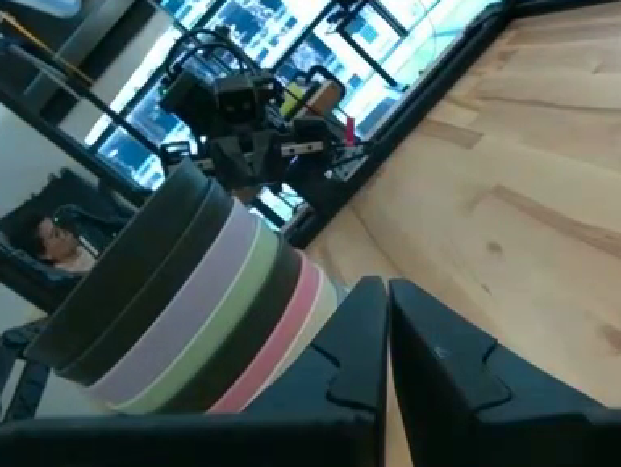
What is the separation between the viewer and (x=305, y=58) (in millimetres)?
4234

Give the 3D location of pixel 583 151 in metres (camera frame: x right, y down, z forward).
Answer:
(0.210, -0.063, 0.386)

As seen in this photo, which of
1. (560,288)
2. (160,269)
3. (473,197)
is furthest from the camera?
(473,197)

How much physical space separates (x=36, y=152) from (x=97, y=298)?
472.1cm

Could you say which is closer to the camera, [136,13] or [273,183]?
[273,183]

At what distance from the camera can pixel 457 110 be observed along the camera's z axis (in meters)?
0.65

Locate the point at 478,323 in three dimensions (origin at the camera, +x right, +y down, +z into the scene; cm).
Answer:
(11.6, 6.2, 35.5)

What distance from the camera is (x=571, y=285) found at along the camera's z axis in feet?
1.02

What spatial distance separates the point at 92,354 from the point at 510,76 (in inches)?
20.85

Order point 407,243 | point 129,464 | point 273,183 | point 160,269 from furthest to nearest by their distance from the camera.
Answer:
point 273,183 > point 407,243 > point 160,269 > point 129,464

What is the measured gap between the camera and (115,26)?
14.868 ft

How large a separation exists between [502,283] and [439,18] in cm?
429.6

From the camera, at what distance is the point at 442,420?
73mm

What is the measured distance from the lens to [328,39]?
13.685ft

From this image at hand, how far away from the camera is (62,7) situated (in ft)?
13.86

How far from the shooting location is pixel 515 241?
1.250 feet

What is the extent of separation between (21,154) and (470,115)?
181.19 inches

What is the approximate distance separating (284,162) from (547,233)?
0.32 m

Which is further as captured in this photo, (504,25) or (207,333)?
(504,25)

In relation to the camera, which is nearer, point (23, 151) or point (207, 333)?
point (207, 333)

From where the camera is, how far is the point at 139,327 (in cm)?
26.3

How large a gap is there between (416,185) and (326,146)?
0.11 meters

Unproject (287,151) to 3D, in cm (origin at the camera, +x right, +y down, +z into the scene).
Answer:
(-2.4, -9.4, 59.8)
